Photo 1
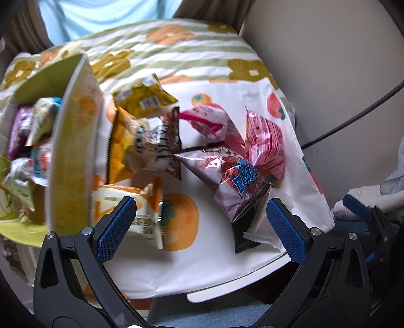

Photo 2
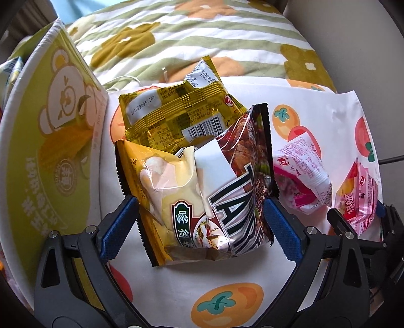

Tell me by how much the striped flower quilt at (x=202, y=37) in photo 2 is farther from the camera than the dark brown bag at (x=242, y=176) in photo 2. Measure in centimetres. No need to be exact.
38 cm.
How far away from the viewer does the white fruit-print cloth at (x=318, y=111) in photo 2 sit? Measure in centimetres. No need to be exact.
19 cm.
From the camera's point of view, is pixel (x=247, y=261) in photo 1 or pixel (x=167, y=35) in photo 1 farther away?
Pixel (x=167, y=35) in photo 1.
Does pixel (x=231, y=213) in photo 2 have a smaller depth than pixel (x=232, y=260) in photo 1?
Yes.
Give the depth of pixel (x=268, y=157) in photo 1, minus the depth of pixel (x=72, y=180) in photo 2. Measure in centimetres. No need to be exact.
16 cm.
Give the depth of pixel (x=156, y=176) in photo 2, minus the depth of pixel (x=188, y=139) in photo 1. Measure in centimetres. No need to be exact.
-21 cm.
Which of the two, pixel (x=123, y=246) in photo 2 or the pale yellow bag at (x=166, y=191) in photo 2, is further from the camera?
Pixel (x=123, y=246) in photo 2.
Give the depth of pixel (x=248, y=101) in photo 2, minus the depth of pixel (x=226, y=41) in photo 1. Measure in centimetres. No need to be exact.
-63 cm.
